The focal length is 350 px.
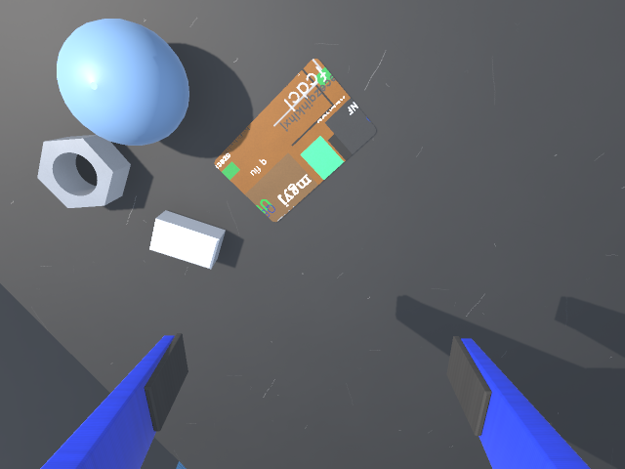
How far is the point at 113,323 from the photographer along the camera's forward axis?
0.26m

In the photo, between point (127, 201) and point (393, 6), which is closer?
point (393, 6)

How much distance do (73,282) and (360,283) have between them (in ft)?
0.67

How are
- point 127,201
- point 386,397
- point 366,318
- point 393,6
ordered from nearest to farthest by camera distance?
point 393,6 < point 127,201 < point 366,318 < point 386,397

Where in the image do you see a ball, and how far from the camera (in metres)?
(122, 81), 0.147 metres

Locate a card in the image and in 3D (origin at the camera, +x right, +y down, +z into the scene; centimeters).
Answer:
[296, 142], at (-1.0, -5.5, 20.8)

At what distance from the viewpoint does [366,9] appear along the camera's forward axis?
0.18 metres

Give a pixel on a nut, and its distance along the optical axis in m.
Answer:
[67,174], 0.210 m

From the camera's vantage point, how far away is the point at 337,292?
0.25 meters

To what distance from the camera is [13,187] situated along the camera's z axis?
223 millimetres

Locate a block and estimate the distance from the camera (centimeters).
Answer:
[187, 239], 21.6 centimeters

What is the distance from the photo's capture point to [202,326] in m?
0.26

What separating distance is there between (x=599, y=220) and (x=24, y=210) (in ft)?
1.22

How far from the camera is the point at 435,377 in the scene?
278mm

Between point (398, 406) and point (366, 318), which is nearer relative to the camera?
point (366, 318)

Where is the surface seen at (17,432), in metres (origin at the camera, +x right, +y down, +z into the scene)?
(-0.422, 0.282, 0.500)

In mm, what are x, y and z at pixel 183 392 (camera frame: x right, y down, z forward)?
(-107, 130, 289)

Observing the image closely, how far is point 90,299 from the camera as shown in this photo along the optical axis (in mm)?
255

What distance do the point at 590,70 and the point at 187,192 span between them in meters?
0.24

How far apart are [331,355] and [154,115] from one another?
20.4 cm

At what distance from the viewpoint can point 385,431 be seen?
0.991 ft
